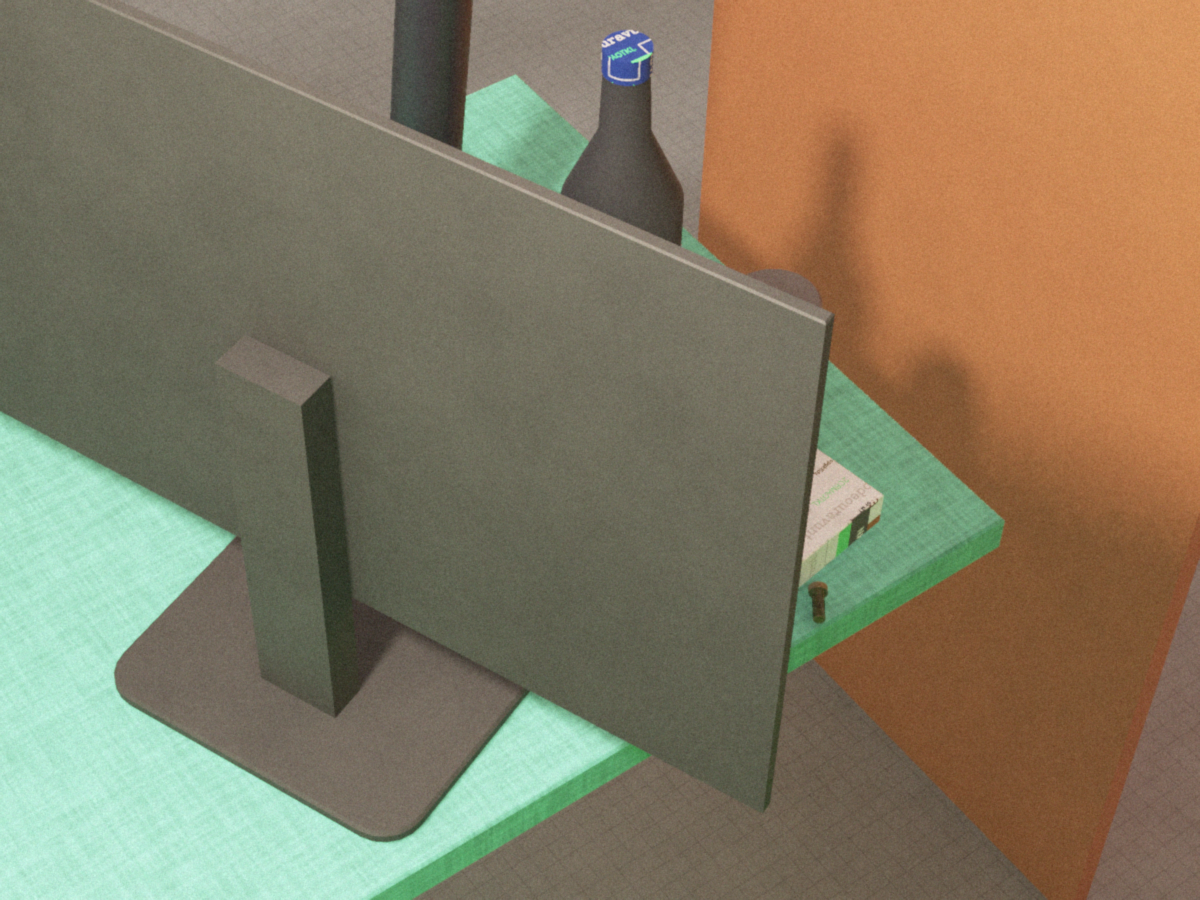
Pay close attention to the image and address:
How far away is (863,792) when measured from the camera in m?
2.17

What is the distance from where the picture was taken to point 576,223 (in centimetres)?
100.9

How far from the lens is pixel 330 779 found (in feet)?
4.42

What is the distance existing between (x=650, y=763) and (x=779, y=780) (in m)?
0.12

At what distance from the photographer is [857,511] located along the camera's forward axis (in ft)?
4.82

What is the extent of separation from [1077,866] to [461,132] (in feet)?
3.13

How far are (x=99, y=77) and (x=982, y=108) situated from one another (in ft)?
2.47

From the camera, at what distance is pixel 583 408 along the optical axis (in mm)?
1092

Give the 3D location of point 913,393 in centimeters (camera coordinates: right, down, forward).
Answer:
(25.9, -4.7, 191.8)

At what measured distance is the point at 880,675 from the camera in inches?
85.79

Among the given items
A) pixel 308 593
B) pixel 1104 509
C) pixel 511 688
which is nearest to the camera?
pixel 308 593

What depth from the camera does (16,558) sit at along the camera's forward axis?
146.5 cm

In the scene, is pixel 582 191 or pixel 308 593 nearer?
pixel 308 593

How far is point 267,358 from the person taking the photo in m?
1.20

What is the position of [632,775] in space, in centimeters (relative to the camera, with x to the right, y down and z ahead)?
(3.1, 30.6, 218.3)

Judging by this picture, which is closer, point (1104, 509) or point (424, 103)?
point (424, 103)

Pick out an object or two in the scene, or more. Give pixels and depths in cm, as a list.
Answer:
- bolt (818, 600): 144.3 cm

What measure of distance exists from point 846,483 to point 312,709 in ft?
1.21
